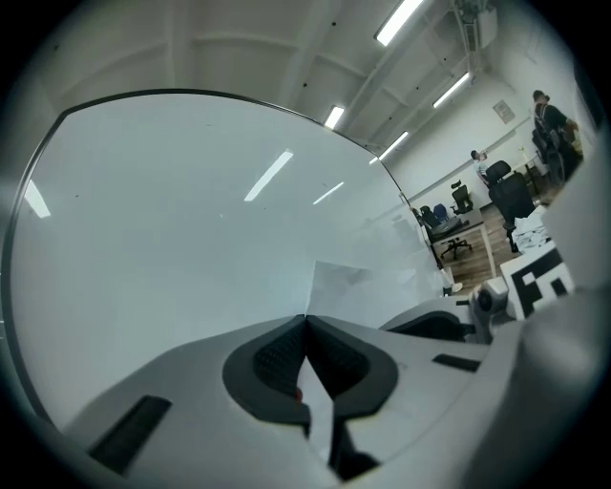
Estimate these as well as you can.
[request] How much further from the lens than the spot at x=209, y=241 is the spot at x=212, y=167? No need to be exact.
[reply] ~1in
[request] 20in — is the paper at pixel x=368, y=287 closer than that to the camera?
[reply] Yes
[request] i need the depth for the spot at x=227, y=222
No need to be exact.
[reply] ~5in
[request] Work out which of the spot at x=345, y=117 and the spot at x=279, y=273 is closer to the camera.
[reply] The spot at x=279, y=273
